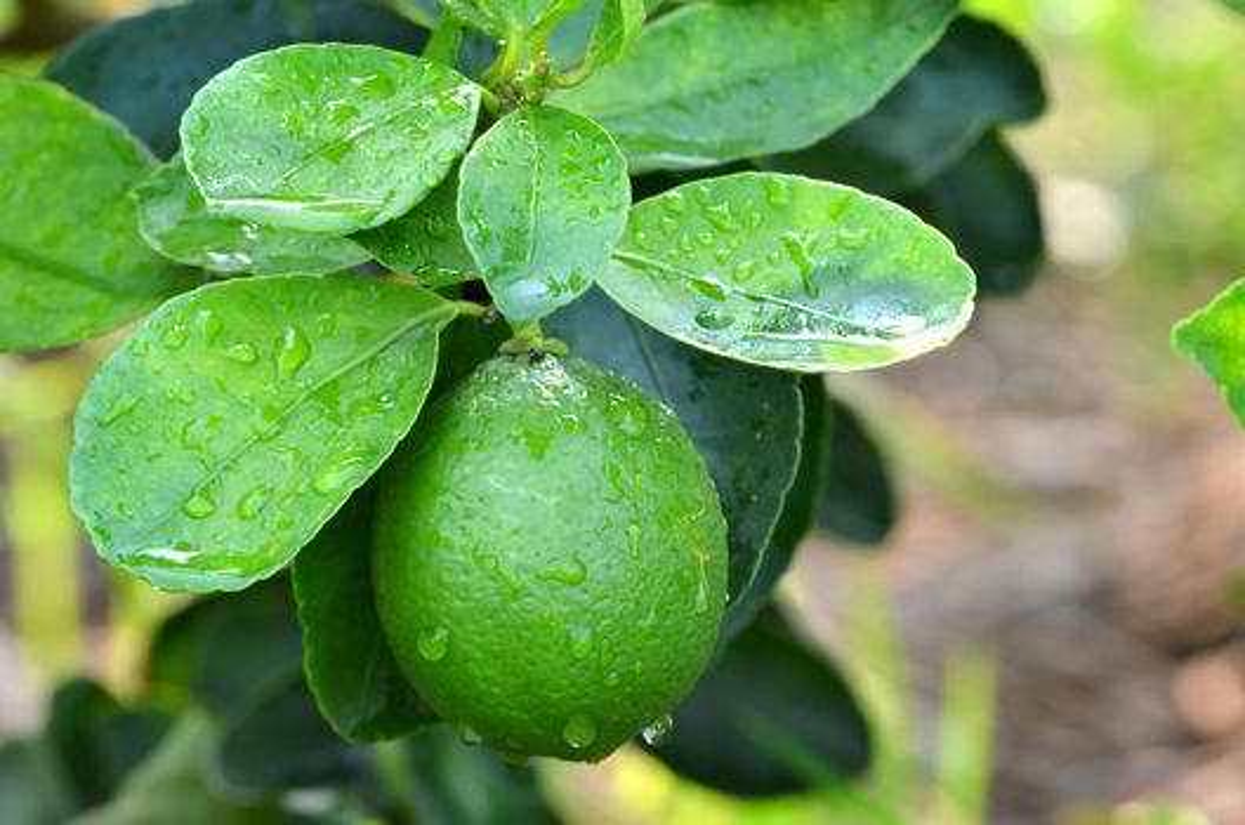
Determine the physical width of the green leaf near 246,423. A rough figure will do. Tell me briefly. Side to side, the width of the green leaf near 246,423 is about 4cm.
Tell me the actual length of the green leaf near 246,423. A rough figure will do. Tell me briefly. The maximum extent of the green leaf near 246,423 is roughly 6cm.
How wide is the green lime near 548,559 where the fingers would close on it? A rough figure will do. Tell me briefly. For the green lime near 548,559, the width is 5cm.
Along its longest axis, how long is the leaf midrib near 286,413? A rough figure will do. Tell me briefly. End to end, the leaf midrib near 286,413 spans about 5cm.
